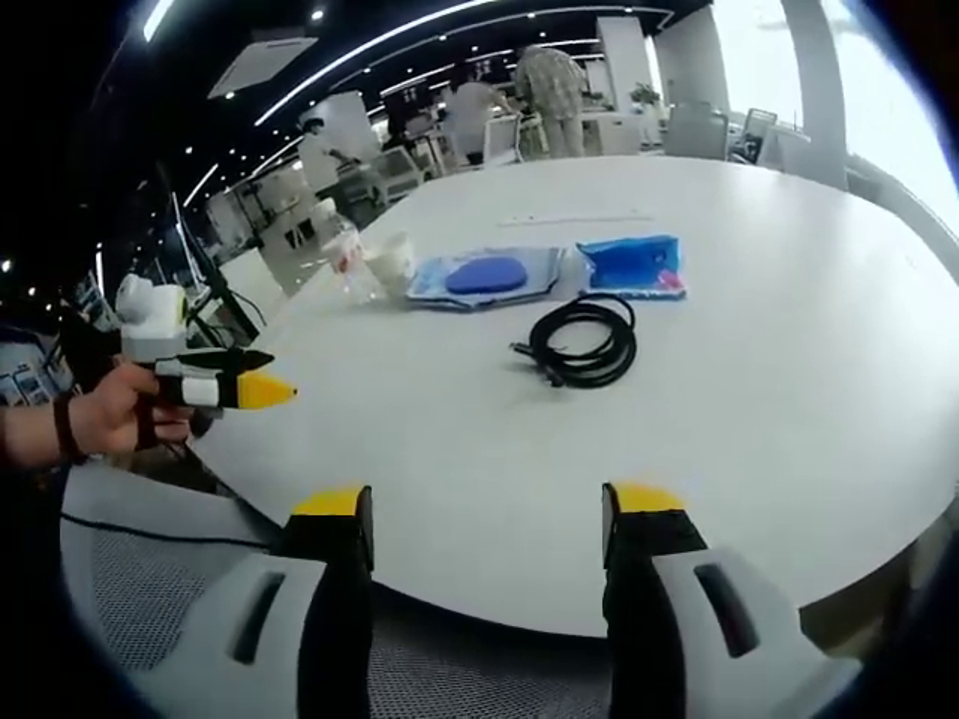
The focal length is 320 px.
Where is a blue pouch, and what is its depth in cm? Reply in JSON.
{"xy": [634, 268], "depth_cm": 33.2}
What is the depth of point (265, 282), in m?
1.67
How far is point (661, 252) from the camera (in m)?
0.32
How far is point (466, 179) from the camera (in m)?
0.96
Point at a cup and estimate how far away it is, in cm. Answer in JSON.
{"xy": [391, 261], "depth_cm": 39.3}
